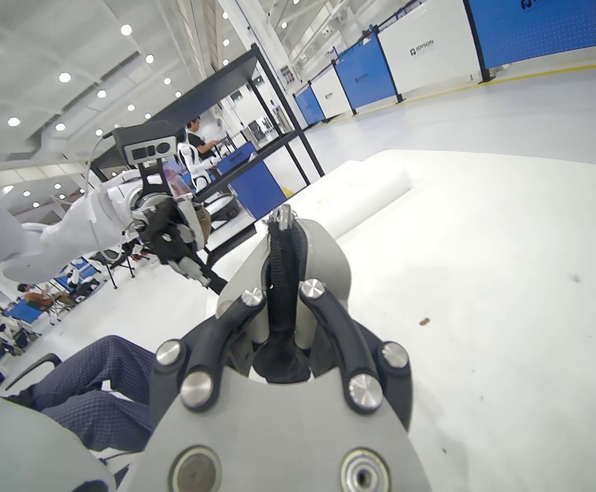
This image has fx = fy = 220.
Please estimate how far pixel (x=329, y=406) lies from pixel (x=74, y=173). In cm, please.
roughly 693.4 cm
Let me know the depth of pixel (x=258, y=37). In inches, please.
Pixel (x=258, y=37) sits about 133.5 in away.
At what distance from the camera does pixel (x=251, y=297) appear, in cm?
8.2 cm, roughly.
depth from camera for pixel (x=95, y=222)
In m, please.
Approximately 0.381 m.
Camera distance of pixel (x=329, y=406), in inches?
Around 2.1 in.
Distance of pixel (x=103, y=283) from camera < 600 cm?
Yep
